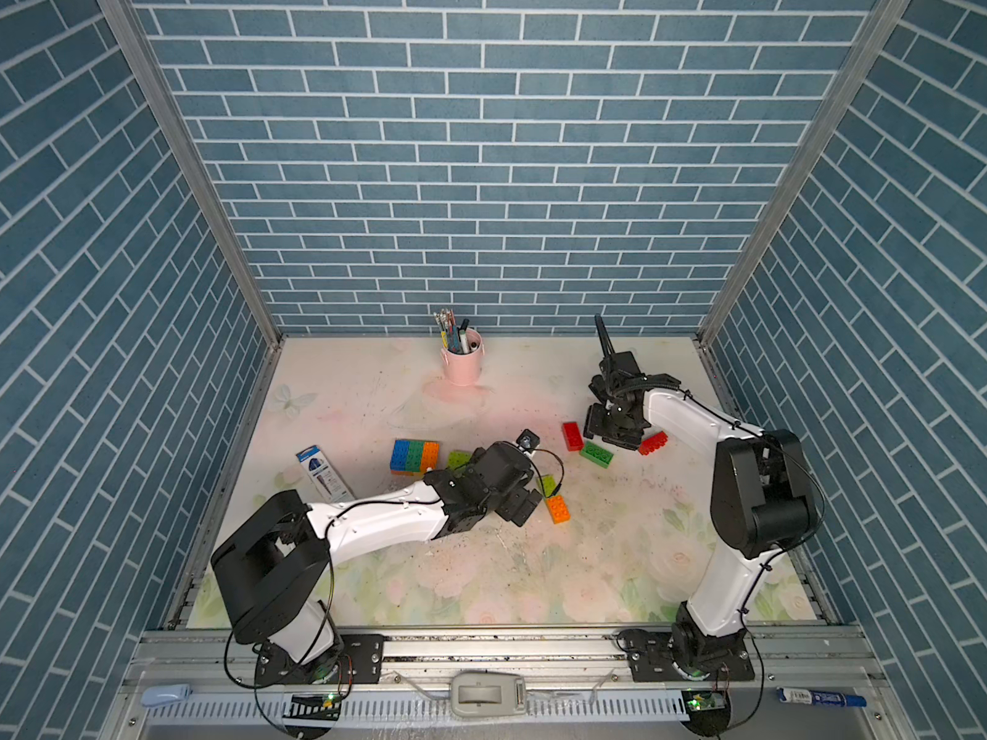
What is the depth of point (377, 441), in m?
1.034
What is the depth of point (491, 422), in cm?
106.6
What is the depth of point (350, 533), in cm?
48.1
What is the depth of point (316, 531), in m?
0.459
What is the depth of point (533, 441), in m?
0.745
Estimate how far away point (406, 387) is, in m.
1.126
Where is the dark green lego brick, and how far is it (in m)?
(416, 449), 0.969 m
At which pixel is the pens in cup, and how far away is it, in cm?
(453, 337), 103.6 cm
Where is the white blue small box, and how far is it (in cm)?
(324, 475), 95.3 cm
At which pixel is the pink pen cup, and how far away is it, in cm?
(464, 369), 107.7 cm
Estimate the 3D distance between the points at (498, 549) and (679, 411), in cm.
44.7
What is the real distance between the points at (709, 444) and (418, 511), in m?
0.372
